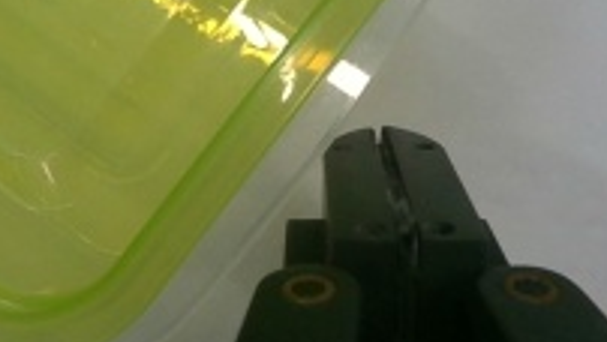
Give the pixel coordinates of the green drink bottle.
I can't spot any green drink bottle.

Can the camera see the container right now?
Yes.

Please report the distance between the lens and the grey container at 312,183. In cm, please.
This photo doesn't show any grey container.

